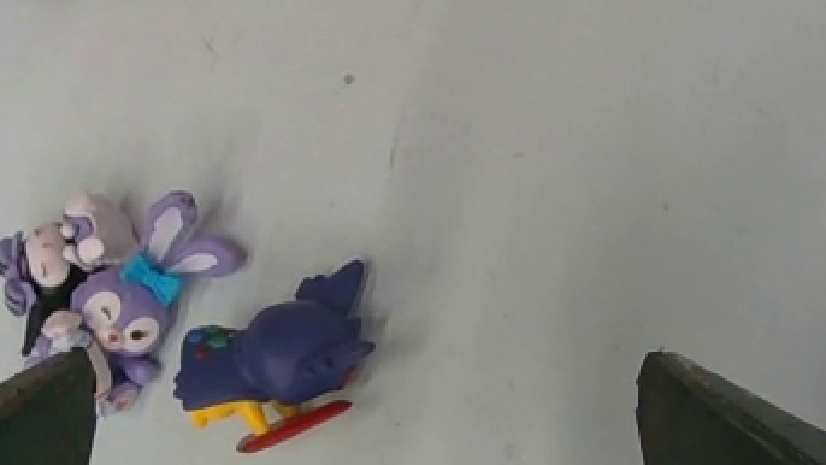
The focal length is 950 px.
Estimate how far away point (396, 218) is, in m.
0.323
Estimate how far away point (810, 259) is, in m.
0.257
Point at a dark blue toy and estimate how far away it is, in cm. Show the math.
Pixel: (299, 350)
Endpoints: (187, 408), (361, 330)
Size in the image = √((361 − 187)² + (408 − 330)²) = 191 px
Actual size ≈ 6.1 cm
Distance from the camera = focal length × actual size ÷ size in the image = 950 × 6.1 ÷ 191 = 30.3 cm
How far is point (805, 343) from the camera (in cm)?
25.4
